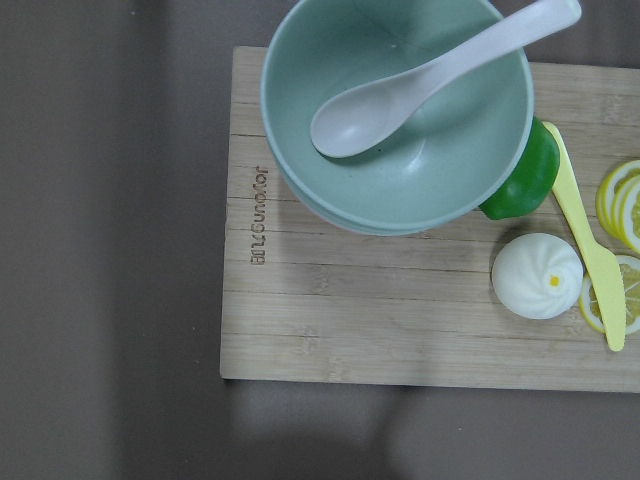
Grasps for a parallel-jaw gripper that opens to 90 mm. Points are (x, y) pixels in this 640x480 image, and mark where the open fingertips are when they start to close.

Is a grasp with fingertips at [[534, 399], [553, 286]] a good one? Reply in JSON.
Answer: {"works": false, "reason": "finger_hits_object"}

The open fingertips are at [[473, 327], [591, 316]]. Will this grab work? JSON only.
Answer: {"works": false, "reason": "slips"}

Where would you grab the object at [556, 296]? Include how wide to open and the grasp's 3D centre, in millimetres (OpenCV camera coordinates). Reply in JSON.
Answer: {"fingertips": [[518, 329], [541, 218]], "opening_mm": 81, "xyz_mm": [149, 26, 330]}

